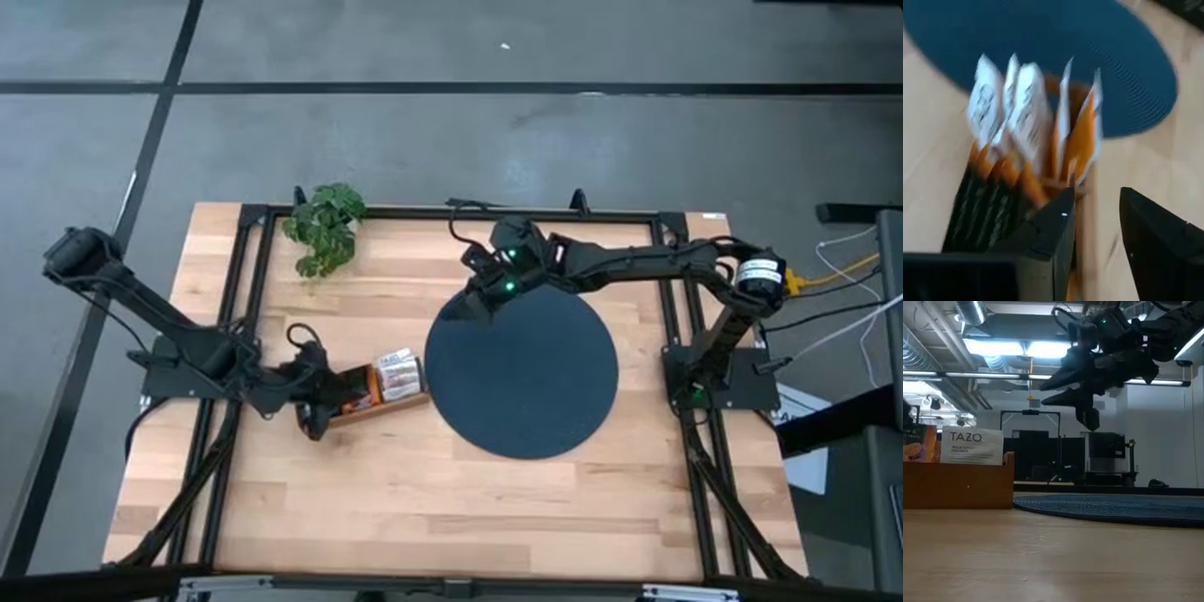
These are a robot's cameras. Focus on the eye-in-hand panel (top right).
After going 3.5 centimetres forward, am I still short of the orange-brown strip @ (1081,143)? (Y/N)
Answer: Y
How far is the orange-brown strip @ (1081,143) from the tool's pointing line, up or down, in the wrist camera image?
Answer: up: 0.5 centimetres
